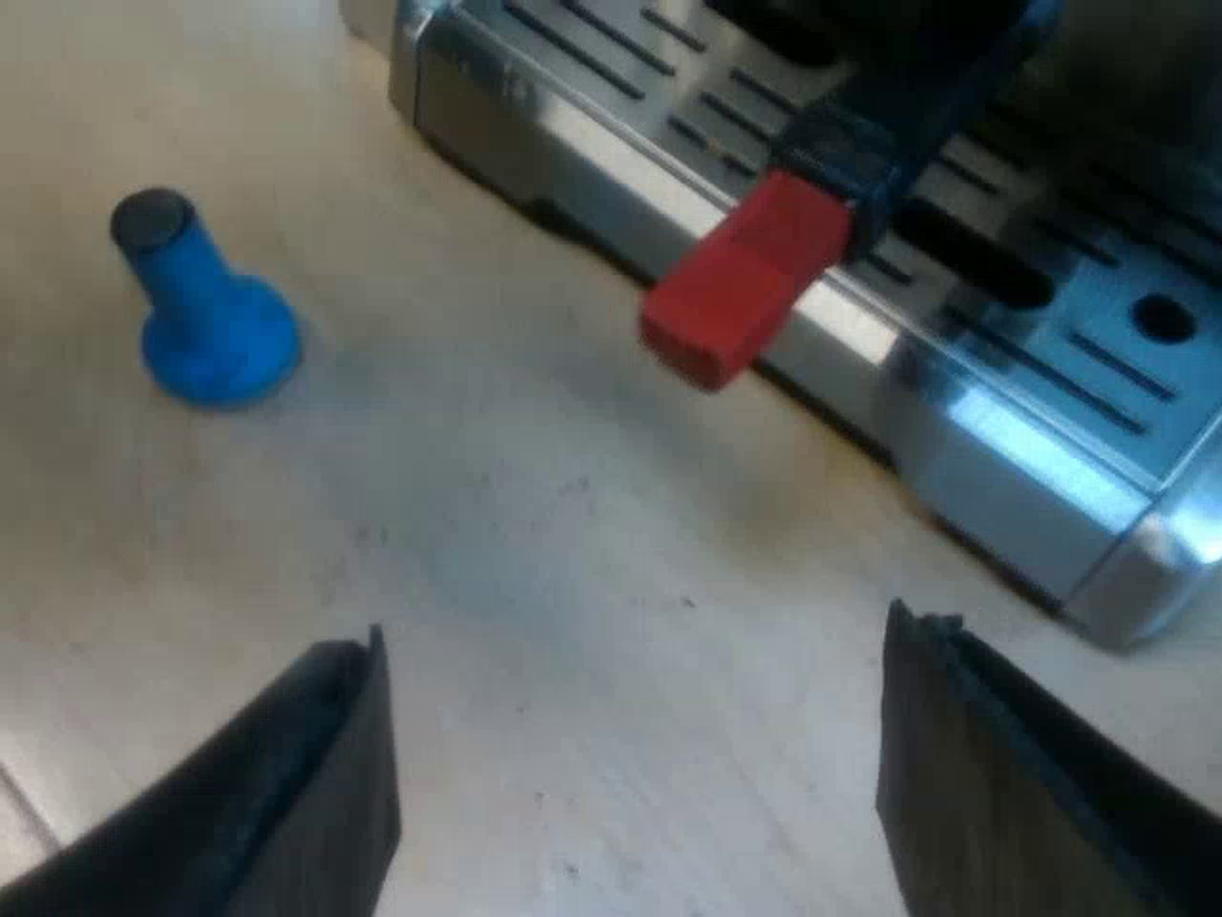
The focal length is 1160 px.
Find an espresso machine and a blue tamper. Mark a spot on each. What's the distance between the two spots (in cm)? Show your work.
Espresso machine: pixel (1032, 440), depth ≈ 32.6 cm
Blue tamper: pixel (207, 306), depth ≈ 36.4 cm
Offset across the image ≈ 24.6 cm
Depth offset = 36.4 - 32.6 = 3.8 cm
Total distance = sqrt(offset across the image^2 + depth offset^2) = sqrt(24.6^2 + 3.8^2) = 24.9 cm
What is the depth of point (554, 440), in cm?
38.9
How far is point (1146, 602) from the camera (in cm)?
32.1
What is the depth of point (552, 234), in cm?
43.2
